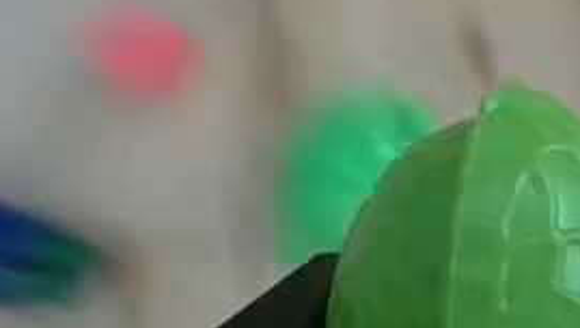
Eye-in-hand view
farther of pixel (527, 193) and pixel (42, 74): pixel (42, 74)
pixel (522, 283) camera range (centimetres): 6.9
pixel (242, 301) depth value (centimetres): 23.8
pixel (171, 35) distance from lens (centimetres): 25.8
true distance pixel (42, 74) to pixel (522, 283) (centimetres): 23.1
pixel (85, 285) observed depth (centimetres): 25.2
